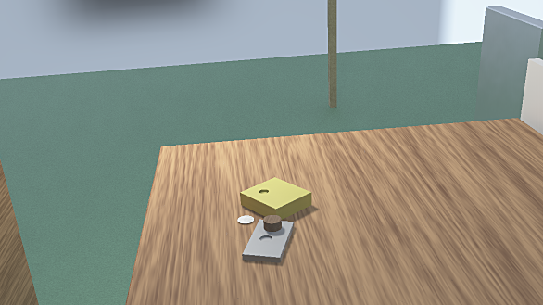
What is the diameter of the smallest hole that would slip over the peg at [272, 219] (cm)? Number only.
2.5
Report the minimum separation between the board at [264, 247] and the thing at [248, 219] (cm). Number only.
1.1
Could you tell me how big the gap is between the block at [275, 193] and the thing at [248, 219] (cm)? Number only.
1.5
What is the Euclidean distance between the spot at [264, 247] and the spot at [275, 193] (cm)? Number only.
13.0
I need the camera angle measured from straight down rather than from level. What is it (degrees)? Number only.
68
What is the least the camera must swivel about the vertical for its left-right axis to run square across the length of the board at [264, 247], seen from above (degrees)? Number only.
14
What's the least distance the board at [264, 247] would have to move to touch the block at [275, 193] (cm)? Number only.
0.9
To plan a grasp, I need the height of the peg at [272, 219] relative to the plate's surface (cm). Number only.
1.3
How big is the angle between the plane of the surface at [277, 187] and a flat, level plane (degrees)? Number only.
0
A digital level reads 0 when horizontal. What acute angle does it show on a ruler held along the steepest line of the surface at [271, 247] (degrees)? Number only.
1
